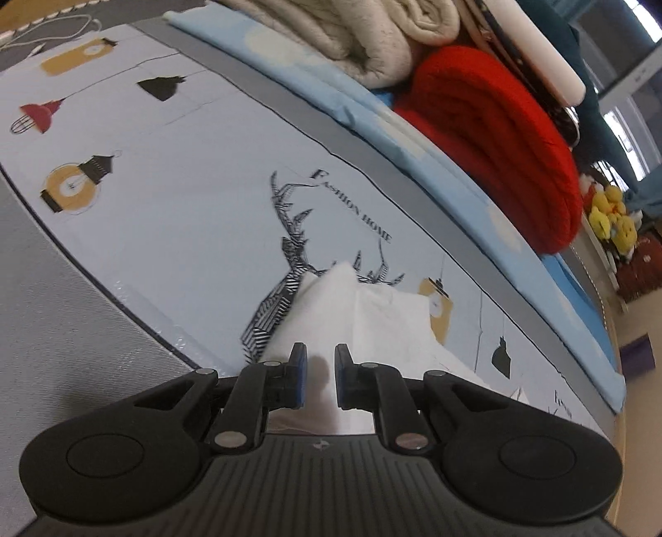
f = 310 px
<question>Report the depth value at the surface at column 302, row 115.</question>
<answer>Around 40.7 cm.</answer>
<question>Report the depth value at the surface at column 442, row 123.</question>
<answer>Around 56.3 cm.</answer>
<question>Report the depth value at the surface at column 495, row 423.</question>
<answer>Around 6.1 cm.</answer>
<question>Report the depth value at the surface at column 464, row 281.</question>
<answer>Around 42.8 cm.</answer>
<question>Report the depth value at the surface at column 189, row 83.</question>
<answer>Around 32.2 cm.</answer>
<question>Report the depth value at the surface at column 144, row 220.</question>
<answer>Around 22.5 cm.</answer>
